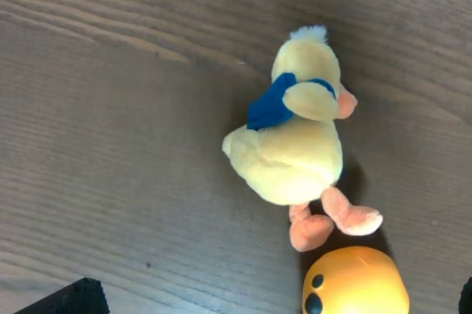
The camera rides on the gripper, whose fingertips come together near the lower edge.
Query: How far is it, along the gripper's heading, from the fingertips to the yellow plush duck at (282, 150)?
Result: 13.5 cm
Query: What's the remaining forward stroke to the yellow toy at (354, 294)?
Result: 9.3 cm
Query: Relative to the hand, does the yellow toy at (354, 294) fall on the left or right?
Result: Right
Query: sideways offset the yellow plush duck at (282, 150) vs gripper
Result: 0.3 cm to the right
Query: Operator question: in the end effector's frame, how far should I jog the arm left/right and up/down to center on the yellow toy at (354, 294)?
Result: 4.4 cm to the right, 9.0 cm down
